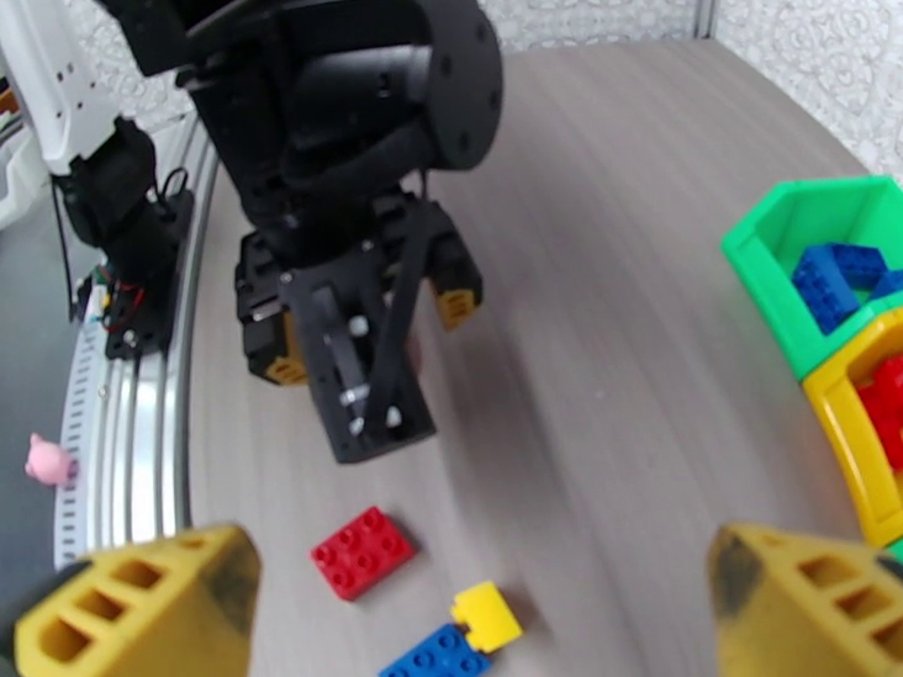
Query: When handing tools across in bottom-to-top image order, which of the red lego at (368,549) or the blue studded plastic brick at (443,656) passes over last?
Result: The red lego.
Query: Of the gripper's right or left sides in the wrist camera view, which one has the red lego at (368,549)?
Result: Left.
